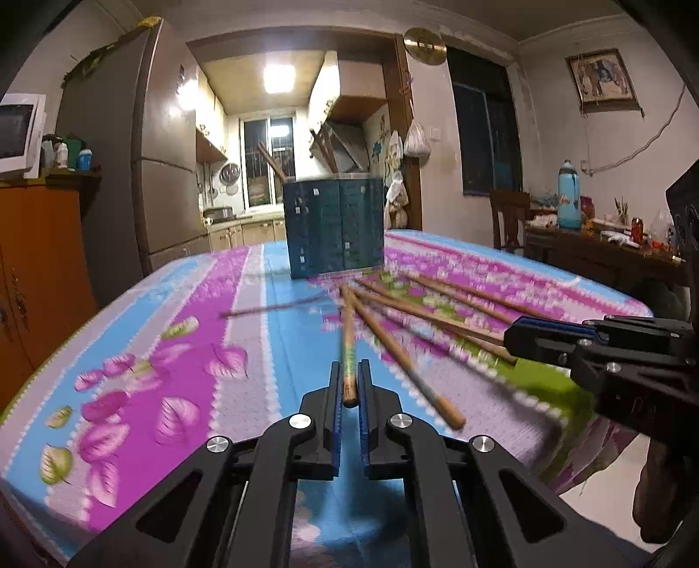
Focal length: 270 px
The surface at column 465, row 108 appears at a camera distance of 1.53 m.
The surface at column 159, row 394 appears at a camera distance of 0.14 m.
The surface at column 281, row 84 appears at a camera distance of 2.24 m.
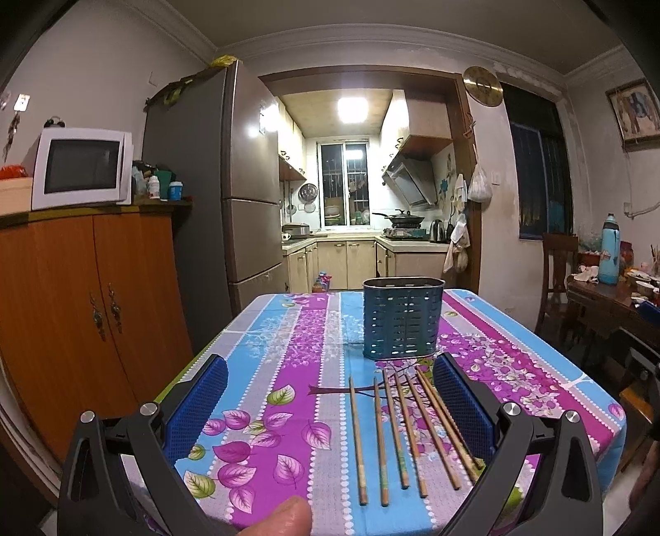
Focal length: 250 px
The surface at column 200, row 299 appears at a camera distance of 1.05 m.
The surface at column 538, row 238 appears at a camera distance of 1.46 m.
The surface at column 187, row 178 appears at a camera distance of 0.94 m.
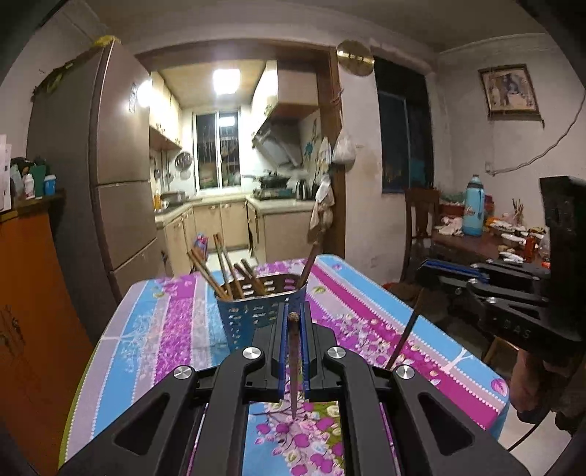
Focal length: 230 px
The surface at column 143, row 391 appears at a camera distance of 0.27 m.
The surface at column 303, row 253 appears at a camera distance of 1.97 m.
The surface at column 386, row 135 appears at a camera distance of 1.63 m.
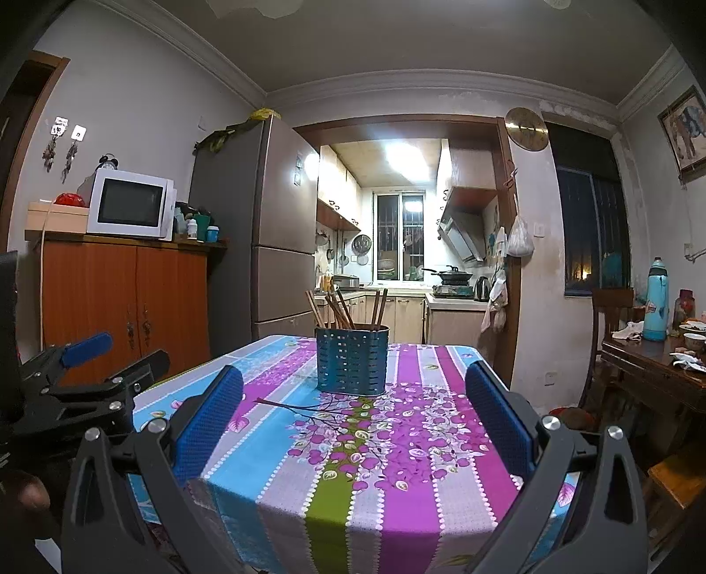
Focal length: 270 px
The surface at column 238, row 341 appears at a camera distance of 1.21 m.
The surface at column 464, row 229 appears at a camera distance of 2.38 m.
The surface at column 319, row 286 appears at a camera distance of 3.25 m.
